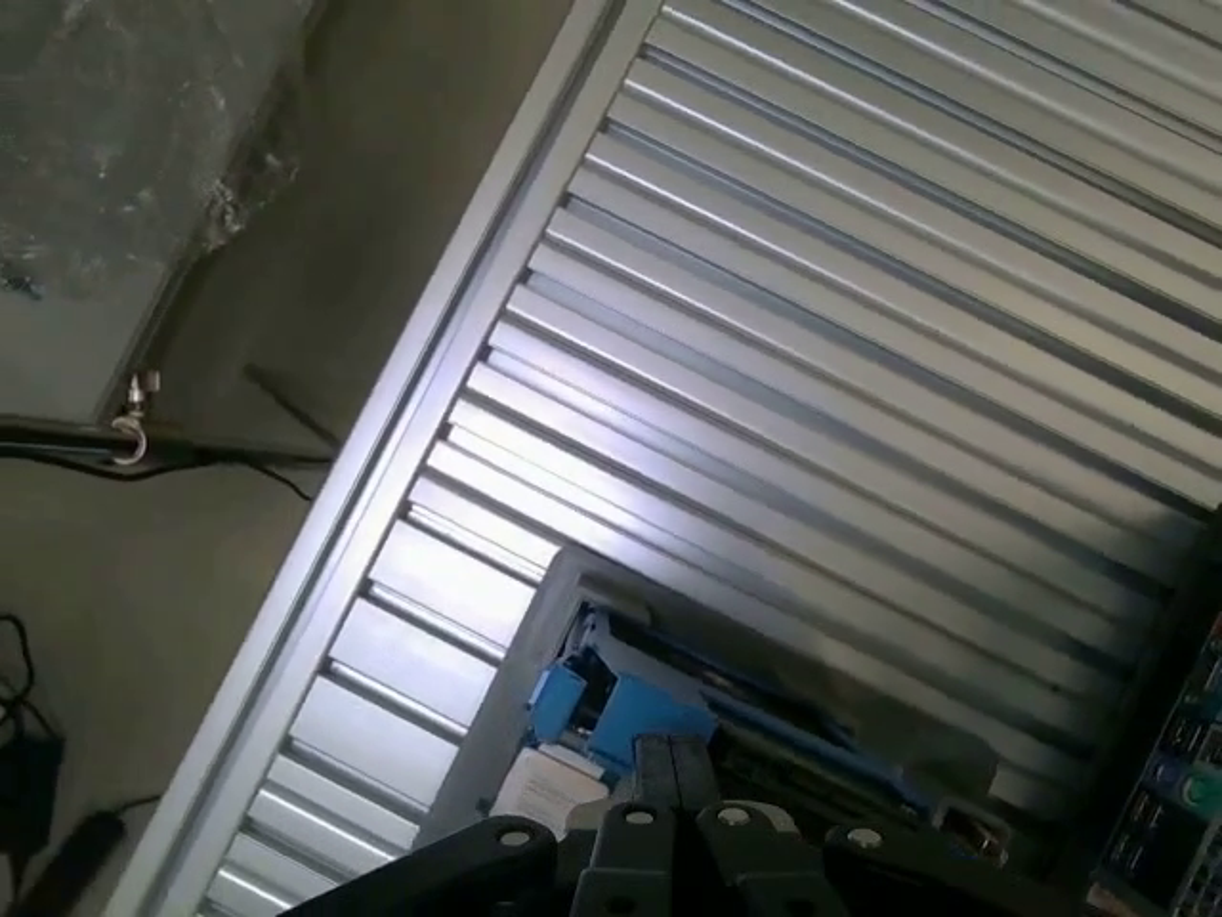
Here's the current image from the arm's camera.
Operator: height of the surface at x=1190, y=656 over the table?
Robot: Relative to the table, the height of the surface at x=1190, y=656 is 19 millimetres.
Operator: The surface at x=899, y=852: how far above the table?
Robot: The surface at x=899, y=852 is 237 millimetres above the table.
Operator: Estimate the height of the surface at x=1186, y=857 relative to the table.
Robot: Measured up from the table, the surface at x=1186, y=857 is at 51 millimetres.
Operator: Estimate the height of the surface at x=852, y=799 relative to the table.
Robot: Measured up from the table, the surface at x=852, y=799 is at 150 millimetres.
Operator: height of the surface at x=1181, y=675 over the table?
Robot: Relative to the table, the height of the surface at x=1181, y=675 is 18 millimetres.
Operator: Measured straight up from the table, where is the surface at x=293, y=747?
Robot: The surface at x=293, y=747 is 0 millimetres above the table.
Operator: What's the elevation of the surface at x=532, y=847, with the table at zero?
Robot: Measured up from the table, the surface at x=532, y=847 is at 239 millimetres.
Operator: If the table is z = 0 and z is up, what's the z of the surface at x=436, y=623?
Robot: The surface at x=436, y=623 is 0 millimetres above the table.
